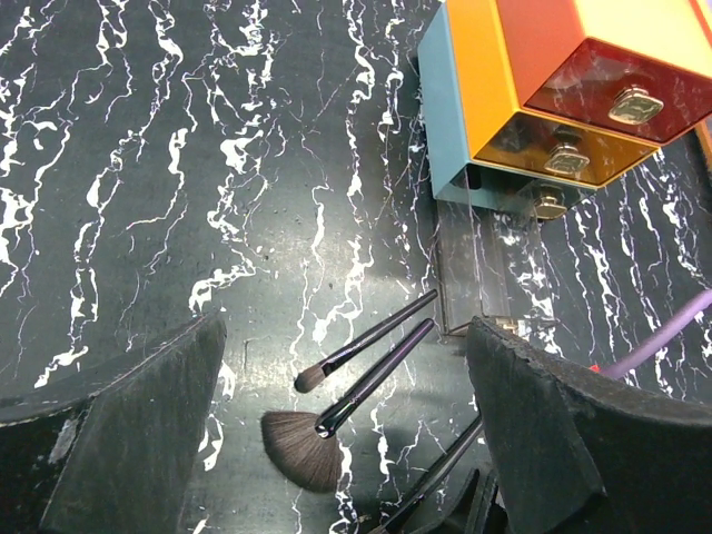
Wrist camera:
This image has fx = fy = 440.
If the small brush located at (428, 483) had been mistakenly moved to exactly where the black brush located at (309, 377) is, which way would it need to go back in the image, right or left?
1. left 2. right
2
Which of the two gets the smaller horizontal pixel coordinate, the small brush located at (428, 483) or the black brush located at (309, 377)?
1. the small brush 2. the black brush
2
